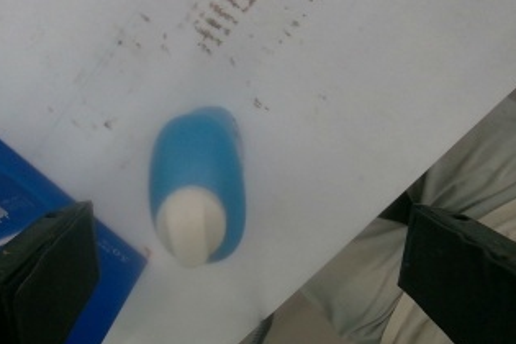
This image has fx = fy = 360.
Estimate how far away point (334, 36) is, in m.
0.31
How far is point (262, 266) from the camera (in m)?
0.37
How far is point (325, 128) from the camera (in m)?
0.33
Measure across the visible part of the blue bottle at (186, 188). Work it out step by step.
Physical size: about 5.2 cm
Opposite edges: (149, 192), (243, 183)
Apparent size = sqrt((243 - 149)^2 + (192 - 183)^2) = 94 px
